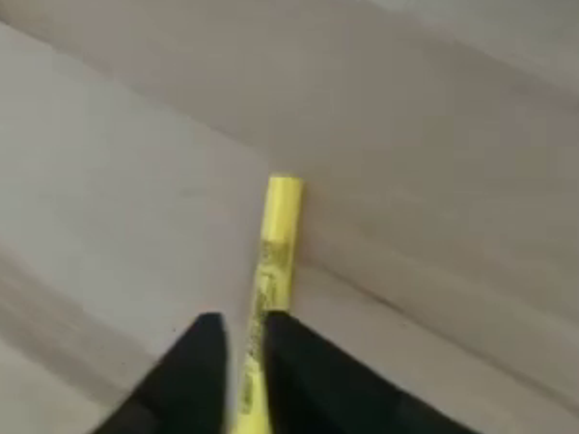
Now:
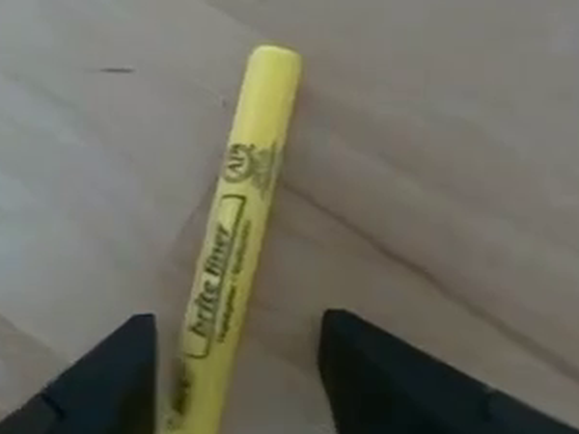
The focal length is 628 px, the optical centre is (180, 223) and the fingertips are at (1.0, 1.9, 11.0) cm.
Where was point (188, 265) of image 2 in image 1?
[246, 314]
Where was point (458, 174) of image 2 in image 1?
[420, 245]
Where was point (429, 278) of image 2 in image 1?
[406, 312]
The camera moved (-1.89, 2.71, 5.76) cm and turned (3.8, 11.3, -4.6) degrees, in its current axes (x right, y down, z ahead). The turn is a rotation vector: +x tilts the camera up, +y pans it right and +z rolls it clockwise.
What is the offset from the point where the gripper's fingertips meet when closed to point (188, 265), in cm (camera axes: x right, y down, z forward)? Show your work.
In image 1: (246, 314)
Lens distortion: small
With the camera's turn undone = (246, 314) rotated by (-3.8, -11.3, 4.6) degrees = (113, 357)
Parallax in y = 357 - 265 = 92 px
Pixels from centre = 357 - 223 = 134 px
Depth = (focal length * move down - pixels from centre * move ahead) / parallax = (628 * 2.71 - 134 * 5.76) / 92 = (1701.88 - 771.84) / 92 = 930.04 / 92 = 10.1 cm
Right of the camera = (x - centre x) * depth / focal length = (188 - 180) * 10.1 / 628 = 0.1 cm
Down from the camera = (y - centre y) * depth / focal length = (265 - 223) * 10.1 / 628 = 0.7 cm
From the fingertips = (right, down, depth) - fingertips = (0.1, 0.7, 10.1) - (1.0, 1.9, 11.0) = (-0.9, -1.2, -0.9) cm
Between the fingers? maybe
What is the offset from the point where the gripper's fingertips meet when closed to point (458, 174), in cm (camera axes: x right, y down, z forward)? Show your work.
In image 1: (420, 245)
Lens distortion: small
With the camera's turn undone = (420, 245) rotated by (-3.8, -11.3, 4.6) degrees = (283, 298)
Parallax in x = 283 - 458 = -175 px
Pixels from centre = 283 - 180 = 103 px
Depth = (focal length * move right - pixels from centre * move ahead) / parallax = (628 * (-1.89) - 103 * 5.76) / (-175) = (-1186.92 - 593.28) / (-175) = -1780.2 / (-175) = 10.2 cm
Right of the camera = (x - centre x) * depth / focal length = (458 - 180) * 10.2 / 628 = 4.5 cm
Down from the camera = (y - centre y) * depth / focal length = (174 - 223) * 10.2 / 628 = -0.8 cm
From the fingertips = (right, down, depth) - fingertips = (4.5, -0.8, 10.2) - (1.0, 1.9, 11.0) = (3.5, -2.7, -0.8) cm
Between the fingers? no
